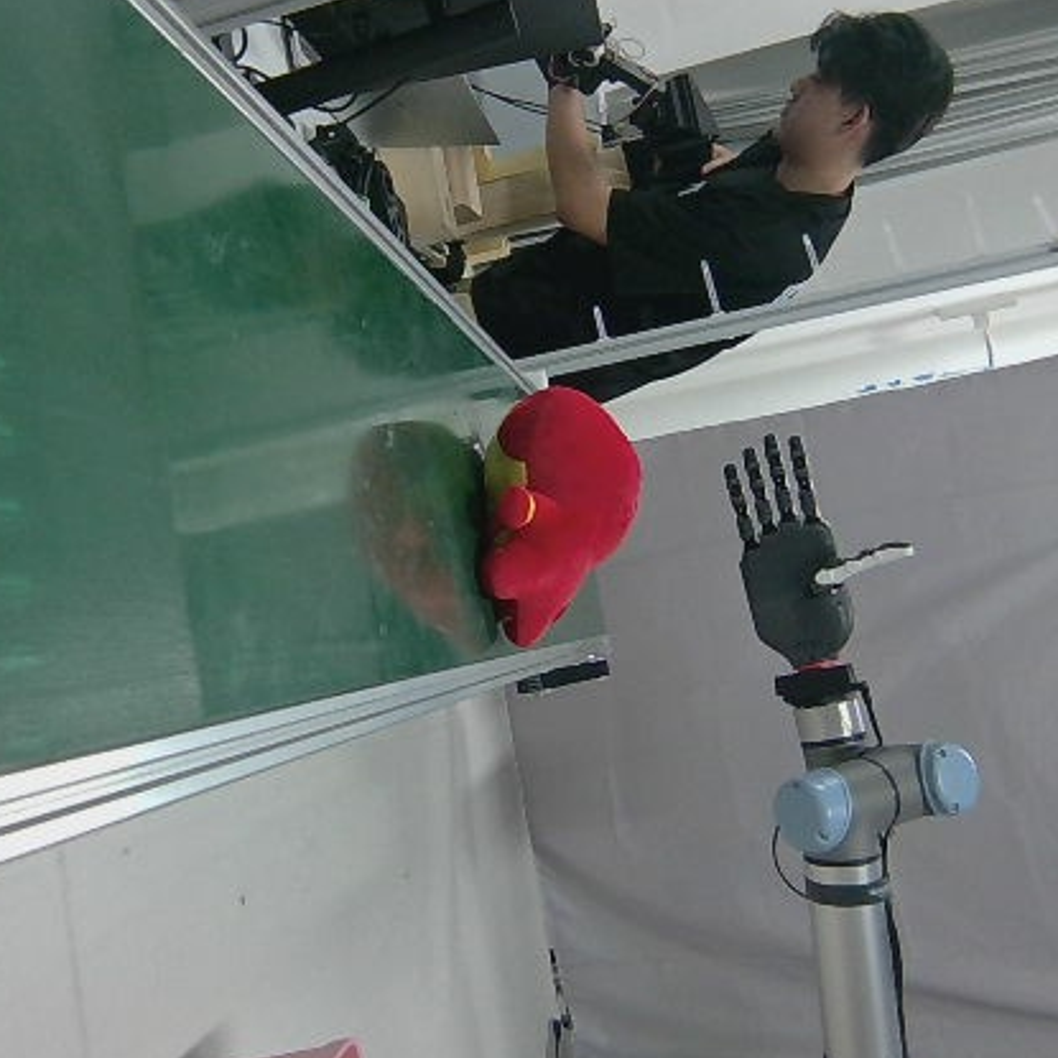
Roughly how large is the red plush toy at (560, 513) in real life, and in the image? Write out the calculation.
Actual size ≈ 17.1 cm
Endpoints: (558, 619), (564, 389)
Size in the image = √((564 - 558)² + (619 - 389)²) = 230 px
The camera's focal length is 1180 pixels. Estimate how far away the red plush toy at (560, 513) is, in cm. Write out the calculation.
Depth = focal length · actual size / size in the image = 1180 · 17.1 / 230 = 87.7 cm
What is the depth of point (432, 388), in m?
0.766
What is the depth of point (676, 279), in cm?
186.7
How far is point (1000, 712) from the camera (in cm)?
158.2
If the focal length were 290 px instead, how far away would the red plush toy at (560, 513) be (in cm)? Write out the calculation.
Depth = focal length · actual size / size in the image = 290 · 17.1 / 230 = 21.6 cm
